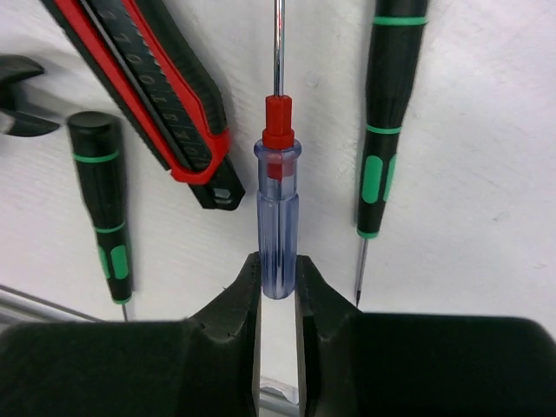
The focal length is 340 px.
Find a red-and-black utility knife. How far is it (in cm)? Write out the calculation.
Pixel: (130, 41)
Opposite edges: (124, 114), (198, 60)
Apparent span = √((198 - 124)² + (114 - 60)²) = 92 px
Real span ≈ 3.2 cm
Distance = focal length · real span / apparent span = 340 · 3.2 / 92 = 11.8 cm
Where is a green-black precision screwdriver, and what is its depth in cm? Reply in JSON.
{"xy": [95, 132], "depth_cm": 12.4}
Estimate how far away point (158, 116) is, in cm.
11.9
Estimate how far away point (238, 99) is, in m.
0.129
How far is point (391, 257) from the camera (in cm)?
16.4
